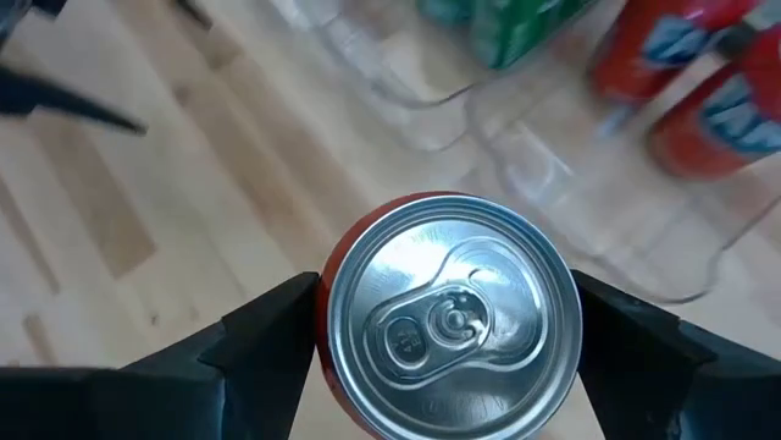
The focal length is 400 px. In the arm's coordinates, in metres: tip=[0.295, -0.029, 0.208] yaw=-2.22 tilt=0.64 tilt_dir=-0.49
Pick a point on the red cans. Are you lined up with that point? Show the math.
Red cans: pixel (730, 113)
Going straight down, the gripper lands at: (435, 290)
Gap right in the picture ≈ 0.175 m
Gap up in the picture ≈ 0.115 m
Picture right, in the arm's axes = (cos(yaw), sin(yaw)) = (cos(-2.22), sin(-2.22)) = (-0.605, -0.797)
Picture up, in the arm's axes = (-sin(yaw), cos(yaw)) = (0.797, -0.605)
Move = gap right · picture right + gap up · picture up = 0.175 · (-0.605, -0.797) + 0.115 · (0.797, -0.605) = (-0.014, -0.209) m
New position = tip + move = (0.295, -0.029) + (-0.014, -0.209) = (0.281, -0.238) m
Length of the move = √((-0.014)² + (-0.209)²) = 0.209 m
Lined up (within 0.02 m)? 0.209 ≥ 0.02, so no
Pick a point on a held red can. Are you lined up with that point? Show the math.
Held red can: pixel (450, 320)
Going straight down, the gripper lands at: (435, 290)
Gap right in the picture ≈ 0.004 m
Gap up in the picture ≈ -0.008 m
Picture right, in the arm's axes = (cos(yaw), sin(yaw)) = (cos(-2.22), sin(-2.22)) = (-0.605, -0.797)
Picture up, in the arm's axes = (-sin(yaw), cos(yaw)) = (0.797, -0.605)
Move = gap right · picture right + gap up · picture up = 0.004 · (-0.605, -0.797) + (-0.008) · (0.797, -0.605) = (-0.009, 0.002) m
New position = tip + move = (0.295, -0.029) + (-0.009, 0.002) = (0.286, -0.027) m
Length of the move = √((-0.009)² + 0.002²) = 0.009 m
Lined up (within 0.02 m)? 0.009 < 0.02, so yes
